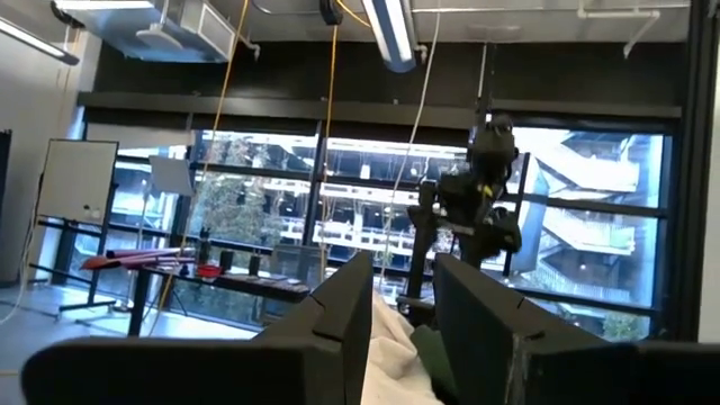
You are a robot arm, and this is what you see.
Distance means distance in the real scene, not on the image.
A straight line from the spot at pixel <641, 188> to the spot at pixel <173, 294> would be 4.8 m long.
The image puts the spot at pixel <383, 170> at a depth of 3.6 m.
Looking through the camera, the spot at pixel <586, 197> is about 3.3 m away.
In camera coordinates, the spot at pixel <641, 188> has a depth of 3.1 m.
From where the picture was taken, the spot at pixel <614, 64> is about 3.1 m away.
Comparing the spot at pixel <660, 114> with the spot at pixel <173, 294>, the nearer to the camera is the spot at pixel <660, 114>.
